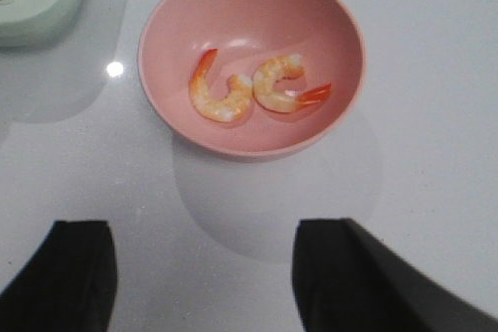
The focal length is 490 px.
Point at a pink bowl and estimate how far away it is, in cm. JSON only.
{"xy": [253, 12], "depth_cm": 34.1}
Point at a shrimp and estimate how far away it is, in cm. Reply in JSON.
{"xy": [230, 108], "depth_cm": 33.0}
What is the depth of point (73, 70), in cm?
36.4
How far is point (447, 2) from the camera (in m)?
0.38
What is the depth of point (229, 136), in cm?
32.4
